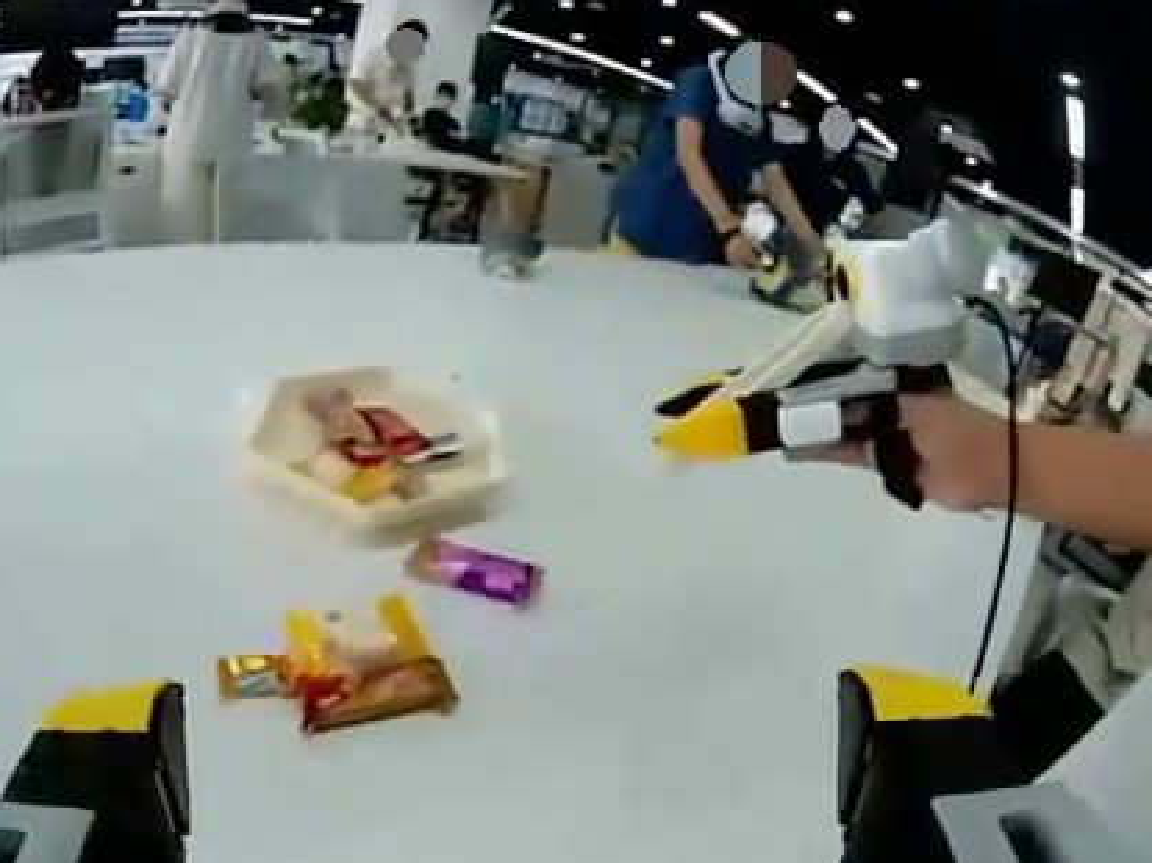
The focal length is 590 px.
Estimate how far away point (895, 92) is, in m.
4.320
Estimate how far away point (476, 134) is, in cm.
385.8
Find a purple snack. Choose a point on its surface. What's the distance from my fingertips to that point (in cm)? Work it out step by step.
Where the fingertips would meet: at (489, 636), depth ≈ 12.4 cm
Purple snack: at (439, 561), depth ≈ 37.4 cm
Ahead = object depth − fingertip depth = 37.4 − 12.4 = 25.0 cm
Right of the fingertips ≈ -3.7 cm
Down from the fingertips ≈ 4.9 cm
Distance = √(ahead² + right² + down²) = √(25.0² + (-3.7)² + 4.9²) = 25.7 cm
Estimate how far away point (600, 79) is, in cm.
530.1
